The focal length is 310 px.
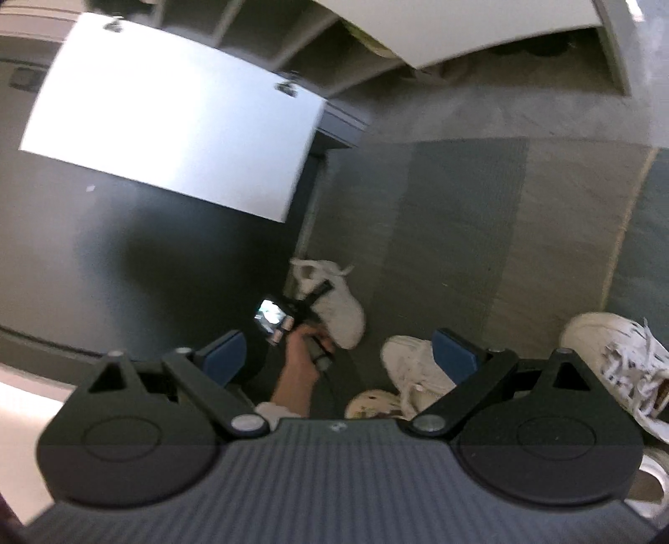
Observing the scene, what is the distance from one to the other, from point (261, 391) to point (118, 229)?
74.2cm

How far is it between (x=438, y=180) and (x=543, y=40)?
1.406 ft

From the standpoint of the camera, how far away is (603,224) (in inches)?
13.92

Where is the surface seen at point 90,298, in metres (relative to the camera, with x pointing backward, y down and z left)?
(-0.764, 0.115, 0.799)

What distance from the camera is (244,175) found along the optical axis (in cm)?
77.0

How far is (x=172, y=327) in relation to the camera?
936mm

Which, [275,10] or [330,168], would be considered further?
[330,168]

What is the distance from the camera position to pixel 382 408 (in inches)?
23.25

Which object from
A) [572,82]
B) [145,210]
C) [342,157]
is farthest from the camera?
[342,157]

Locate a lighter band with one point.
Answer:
(564, 251)

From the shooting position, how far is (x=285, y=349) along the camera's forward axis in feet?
3.412

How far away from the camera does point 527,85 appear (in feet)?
1.606

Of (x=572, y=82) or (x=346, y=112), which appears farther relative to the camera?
(x=346, y=112)

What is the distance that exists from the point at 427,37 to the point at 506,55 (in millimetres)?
282

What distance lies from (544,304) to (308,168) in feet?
2.862

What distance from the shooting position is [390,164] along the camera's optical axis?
797 millimetres

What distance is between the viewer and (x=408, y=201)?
2.365 feet

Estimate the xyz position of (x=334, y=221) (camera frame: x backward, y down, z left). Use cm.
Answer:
(-95.8, -12.8, 1.8)
